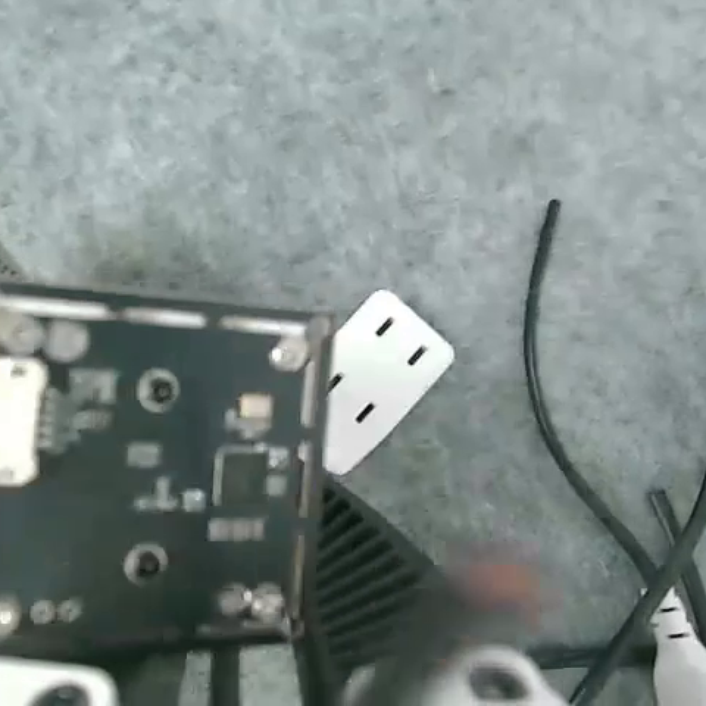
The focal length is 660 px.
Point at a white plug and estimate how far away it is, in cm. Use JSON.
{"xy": [690, 677], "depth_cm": 18.6}
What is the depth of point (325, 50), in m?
0.216
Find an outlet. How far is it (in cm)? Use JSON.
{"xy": [390, 356], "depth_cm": 18.6}
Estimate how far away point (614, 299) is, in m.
0.212
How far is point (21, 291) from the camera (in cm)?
7.9
